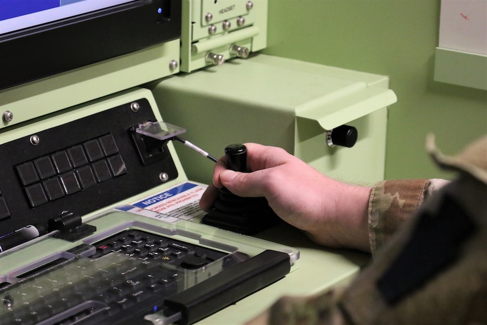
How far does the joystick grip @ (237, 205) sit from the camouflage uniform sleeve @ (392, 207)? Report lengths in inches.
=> 6.6 inches
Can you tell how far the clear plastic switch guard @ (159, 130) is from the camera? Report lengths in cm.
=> 131.9 centimetres
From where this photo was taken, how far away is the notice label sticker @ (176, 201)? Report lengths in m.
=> 1.292 metres
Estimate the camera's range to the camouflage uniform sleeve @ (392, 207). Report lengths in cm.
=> 115.7 centimetres
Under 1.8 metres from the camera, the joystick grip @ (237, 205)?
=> yes
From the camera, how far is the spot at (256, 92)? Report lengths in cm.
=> 133.0 centimetres
